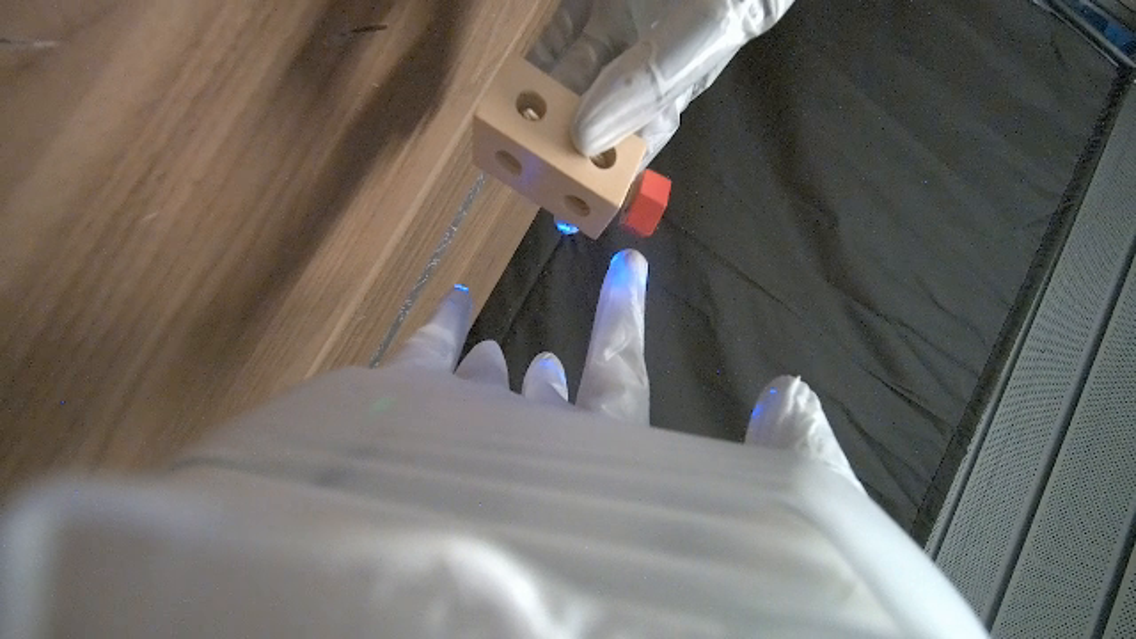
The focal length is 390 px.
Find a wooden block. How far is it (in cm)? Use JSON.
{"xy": [551, 158], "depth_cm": 14.1}
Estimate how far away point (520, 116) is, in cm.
14.2
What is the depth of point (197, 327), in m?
0.175
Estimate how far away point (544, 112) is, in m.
0.145
